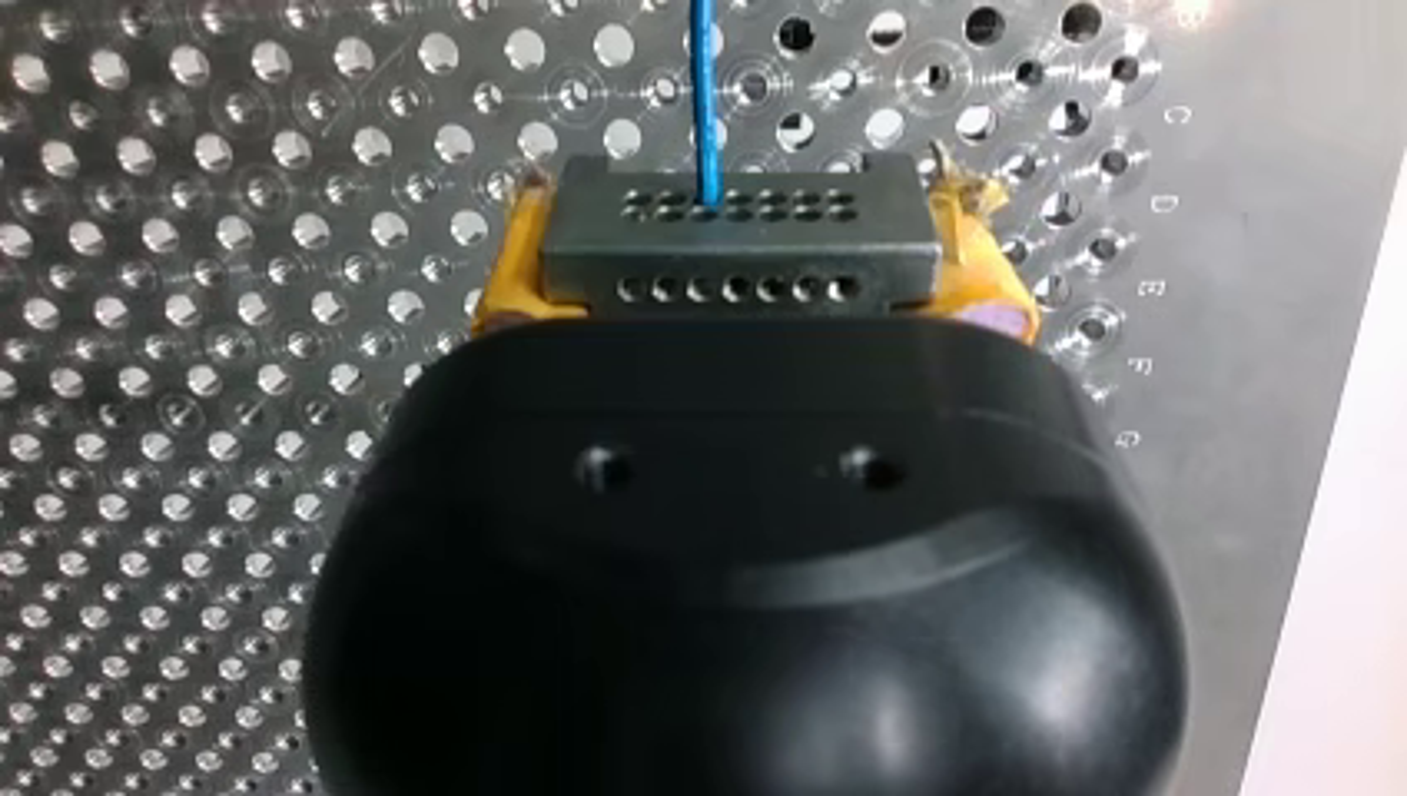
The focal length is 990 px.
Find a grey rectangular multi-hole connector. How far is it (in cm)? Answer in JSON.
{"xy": [814, 243], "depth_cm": 11.7}
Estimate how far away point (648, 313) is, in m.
0.123
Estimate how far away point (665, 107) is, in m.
0.229
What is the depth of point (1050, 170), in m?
0.228
